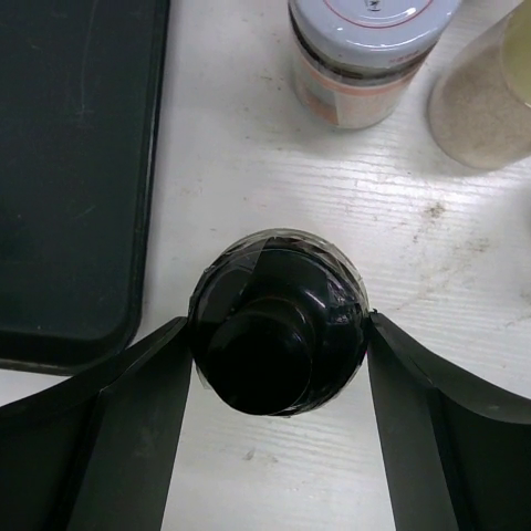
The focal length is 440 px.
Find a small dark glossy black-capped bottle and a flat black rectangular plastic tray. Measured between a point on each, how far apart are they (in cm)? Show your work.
Small dark glossy black-capped bottle: at (277, 354), depth ≈ 10.8 cm
Flat black rectangular plastic tray: at (38, 166), depth ≈ 24.2 cm
Difference in the image plane ≈ 16.0 cm
Depth difference = 24.2 − 10.8 = 13.4 cm
Total distance = √(difference in the image plane² + depth difference²) = √(16.0² + 13.4²) = 20.9 cm
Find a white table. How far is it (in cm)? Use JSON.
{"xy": [259, 166], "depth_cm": 24.0}
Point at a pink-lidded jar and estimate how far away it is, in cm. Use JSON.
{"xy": [364, 55], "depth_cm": 14.8}
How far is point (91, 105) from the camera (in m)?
0.24
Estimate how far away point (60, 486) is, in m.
0.07
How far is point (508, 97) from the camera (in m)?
0.17
